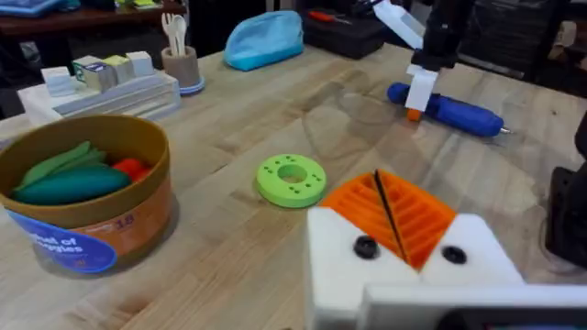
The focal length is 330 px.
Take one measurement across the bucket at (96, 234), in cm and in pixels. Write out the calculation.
True span ≈ 15.2 cm
Edges: (81, 117), (89, 271)
Span in the image = √((89 − 81)² + (271 − 117)²) = 154 px
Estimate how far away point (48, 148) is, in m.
0.324
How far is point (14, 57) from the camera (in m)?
2.379
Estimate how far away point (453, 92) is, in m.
0.728
